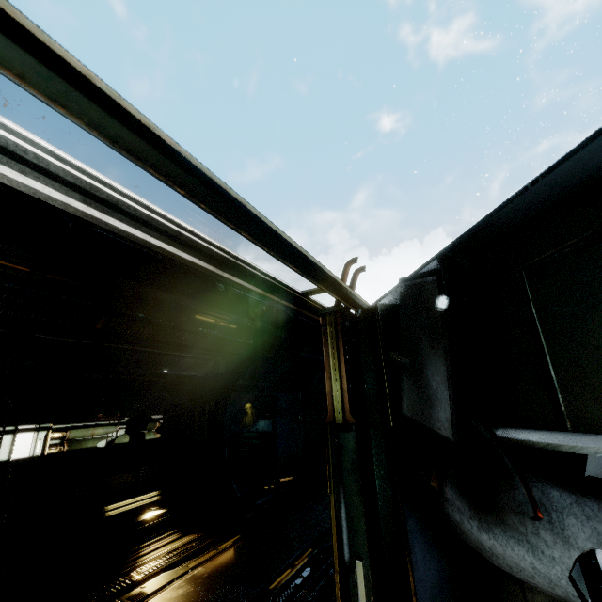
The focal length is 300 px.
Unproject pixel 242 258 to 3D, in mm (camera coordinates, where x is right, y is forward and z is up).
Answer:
(-599, 3066, 436)

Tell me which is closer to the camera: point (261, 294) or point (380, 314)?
point (380, 314)

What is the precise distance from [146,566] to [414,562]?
6.42 meters

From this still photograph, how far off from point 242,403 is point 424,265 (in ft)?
57.1

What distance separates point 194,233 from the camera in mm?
2576

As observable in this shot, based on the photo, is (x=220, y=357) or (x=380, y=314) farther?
(x=220, y=357)

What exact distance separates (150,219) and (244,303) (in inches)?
150

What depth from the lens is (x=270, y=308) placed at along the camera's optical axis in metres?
6.85

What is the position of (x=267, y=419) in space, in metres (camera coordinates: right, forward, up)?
(-1.80, 16.19, -6.40)

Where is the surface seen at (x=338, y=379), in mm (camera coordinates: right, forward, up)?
(198, 1603, -418)

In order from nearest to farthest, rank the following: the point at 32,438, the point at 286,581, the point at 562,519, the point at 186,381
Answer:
the point at 562,519, the point at 286,581, the point at 32,438, the point at 186,381

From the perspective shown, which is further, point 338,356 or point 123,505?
point 123,505

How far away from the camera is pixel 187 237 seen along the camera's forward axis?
8.62 feet

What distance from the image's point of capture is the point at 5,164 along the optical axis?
1.77 metres

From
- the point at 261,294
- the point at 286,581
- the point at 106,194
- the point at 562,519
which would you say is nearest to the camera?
the point at 562,519

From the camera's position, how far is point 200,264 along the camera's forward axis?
3139mm

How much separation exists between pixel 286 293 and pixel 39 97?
3.01 metres

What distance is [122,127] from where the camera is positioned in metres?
0.58

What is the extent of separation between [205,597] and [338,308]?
17.6ft

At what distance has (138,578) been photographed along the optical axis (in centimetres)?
497

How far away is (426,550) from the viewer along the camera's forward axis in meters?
1.33

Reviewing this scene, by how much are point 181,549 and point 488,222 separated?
25.8ft

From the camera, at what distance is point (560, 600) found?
84 centimetres
